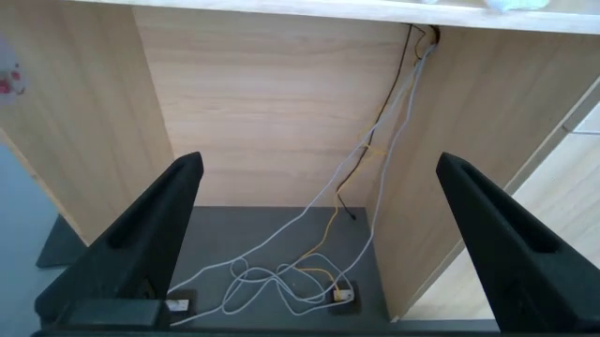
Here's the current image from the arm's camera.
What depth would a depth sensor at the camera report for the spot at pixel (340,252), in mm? 1189
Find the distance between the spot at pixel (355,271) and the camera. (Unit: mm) 1151
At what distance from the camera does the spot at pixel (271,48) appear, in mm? 823
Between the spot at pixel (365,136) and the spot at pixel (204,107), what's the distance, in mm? 512
